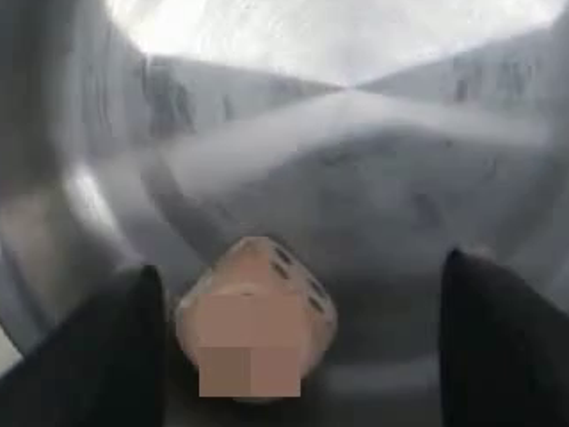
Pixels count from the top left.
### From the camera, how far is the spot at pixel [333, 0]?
22.0 centimeters.

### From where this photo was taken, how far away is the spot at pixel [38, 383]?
8.5 centimeters.

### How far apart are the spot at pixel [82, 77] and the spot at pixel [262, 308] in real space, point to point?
7.9 centimeters.

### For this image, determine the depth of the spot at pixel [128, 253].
23.0 centimeters.

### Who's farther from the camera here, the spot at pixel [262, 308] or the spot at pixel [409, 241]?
The spot at pixel [409, 241].

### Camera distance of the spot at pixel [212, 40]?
22.3 centimeters.

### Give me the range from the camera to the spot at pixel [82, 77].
22.4 centimeters.

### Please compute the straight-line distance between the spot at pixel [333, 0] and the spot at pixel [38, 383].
15.6 centimeters.

